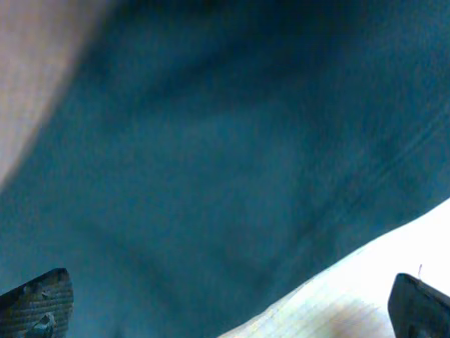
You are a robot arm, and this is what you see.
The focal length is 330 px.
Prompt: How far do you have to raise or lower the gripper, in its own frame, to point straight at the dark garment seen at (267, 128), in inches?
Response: Up 1.4 inches

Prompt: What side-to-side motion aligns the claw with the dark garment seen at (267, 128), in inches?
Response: Right 0.6 inches

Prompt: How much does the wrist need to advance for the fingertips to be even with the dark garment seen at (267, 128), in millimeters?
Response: 52 millimeters

